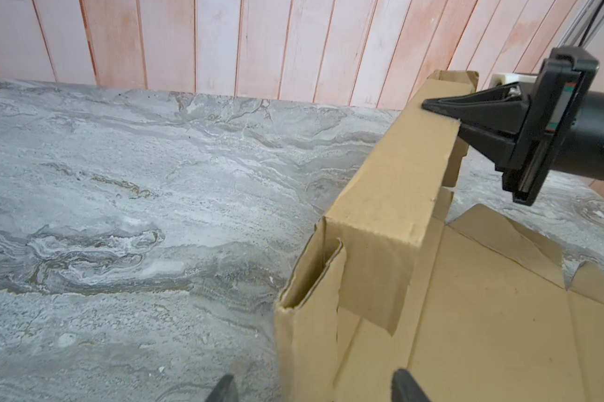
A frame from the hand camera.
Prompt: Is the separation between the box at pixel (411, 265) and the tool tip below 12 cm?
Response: Yes

